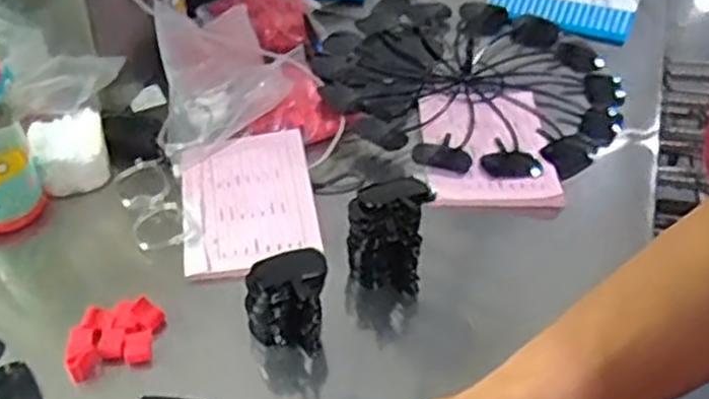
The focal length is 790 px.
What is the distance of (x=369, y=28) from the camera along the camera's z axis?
101.2 cm

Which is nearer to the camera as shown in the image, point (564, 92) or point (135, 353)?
point (135, 353)

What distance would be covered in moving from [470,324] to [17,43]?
1077 millimetres

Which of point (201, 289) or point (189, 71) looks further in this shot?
point (189, 71)

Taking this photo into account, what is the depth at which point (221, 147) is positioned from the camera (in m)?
0.809

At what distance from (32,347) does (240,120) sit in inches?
11.85

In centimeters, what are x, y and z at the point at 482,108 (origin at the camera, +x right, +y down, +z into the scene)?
(13.3, -9.5, 87.5)

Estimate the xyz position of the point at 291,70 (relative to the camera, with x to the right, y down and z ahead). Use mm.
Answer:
(-70, -139, 870)

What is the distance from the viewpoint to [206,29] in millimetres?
923

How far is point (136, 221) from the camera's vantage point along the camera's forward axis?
75.0 cm

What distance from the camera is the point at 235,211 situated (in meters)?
0.744

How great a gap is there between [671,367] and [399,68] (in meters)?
0.575

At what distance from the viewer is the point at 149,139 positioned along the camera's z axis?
2.713 ft

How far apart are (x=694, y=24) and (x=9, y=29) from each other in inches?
54.98

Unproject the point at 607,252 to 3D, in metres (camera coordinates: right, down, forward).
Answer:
(0.487, 0.107, 1.611)

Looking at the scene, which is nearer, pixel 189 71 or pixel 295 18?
pixel 189 71

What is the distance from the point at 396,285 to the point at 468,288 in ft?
3.041

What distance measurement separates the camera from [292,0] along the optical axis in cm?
100.9

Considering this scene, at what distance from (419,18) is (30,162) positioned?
53.0 cm

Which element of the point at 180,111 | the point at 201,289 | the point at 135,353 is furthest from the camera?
the point at 180,111

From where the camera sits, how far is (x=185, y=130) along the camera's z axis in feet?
2.657

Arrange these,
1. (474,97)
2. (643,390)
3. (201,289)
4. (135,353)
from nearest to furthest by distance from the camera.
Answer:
(643,390) < (135,353) < (201,289) < (474,97)

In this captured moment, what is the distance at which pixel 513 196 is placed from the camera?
0.781m
